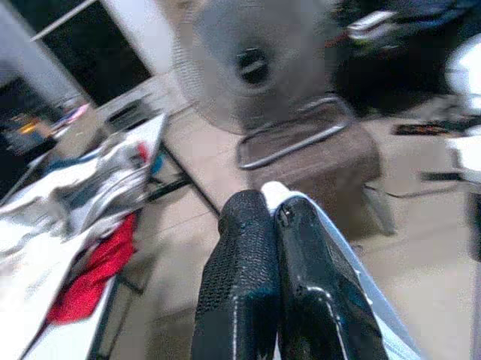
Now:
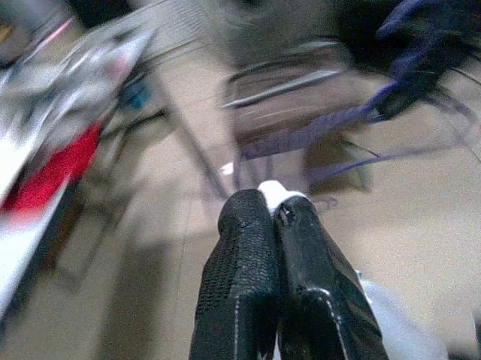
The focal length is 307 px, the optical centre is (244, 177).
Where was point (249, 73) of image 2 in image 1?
[260, 134]
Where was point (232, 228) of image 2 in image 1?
on the gripper
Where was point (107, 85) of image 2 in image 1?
[136, 171]
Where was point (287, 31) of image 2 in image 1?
[292, 94]
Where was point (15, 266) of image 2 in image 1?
out of view
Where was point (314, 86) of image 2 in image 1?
[325, 142]
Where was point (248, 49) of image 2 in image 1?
[258, 114]
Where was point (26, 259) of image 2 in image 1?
out of view
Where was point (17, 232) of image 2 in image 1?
[71, 336]
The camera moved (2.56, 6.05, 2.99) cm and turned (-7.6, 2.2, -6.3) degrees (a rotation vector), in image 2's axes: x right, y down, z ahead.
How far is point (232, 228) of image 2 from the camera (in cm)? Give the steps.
Match in image 1: it moves with the camera, so can't triangulate
Depth by eye ≈ 7.3 cm
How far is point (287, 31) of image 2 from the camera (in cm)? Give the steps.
Match in image 1: (292, 94)
Lens distortion: small
Without the rotation = (292, 94) rotated by (7.6, -2.2, 6.3) degrees = (293, 55)
Disparity in y = 55 − 31 = 24 px
Pixels from centre = 55 − 177 = -122 px
Depth = (focal length × move down − pixels from centre × move ahead) ÷ disparity = (307 × 6.05 − (-122) × 2.99) ÷ 24 = (1857.35 − (-364.78)) ÷ 24 = 2222.13 ÷ 24 = 92.6 cm
